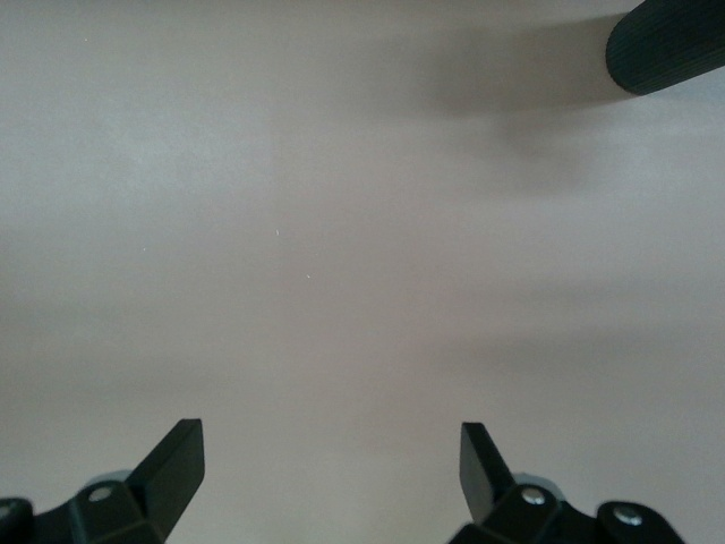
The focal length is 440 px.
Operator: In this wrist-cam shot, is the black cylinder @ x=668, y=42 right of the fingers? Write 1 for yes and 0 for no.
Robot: 1
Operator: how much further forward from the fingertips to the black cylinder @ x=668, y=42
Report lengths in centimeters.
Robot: That'd be 25.1 centimeters.
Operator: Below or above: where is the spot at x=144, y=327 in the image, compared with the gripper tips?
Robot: In the image, the spot at x=144, y=327 is above the gripper tips.
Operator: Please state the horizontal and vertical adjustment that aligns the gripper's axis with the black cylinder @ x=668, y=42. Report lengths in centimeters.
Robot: Shift 28.5 centimeters to the right and 23.9 centimeters up.
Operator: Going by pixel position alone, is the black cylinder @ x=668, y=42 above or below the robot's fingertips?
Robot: The black cylinder @ x=668, y=42 appears above the robot's fingertips in the shot.
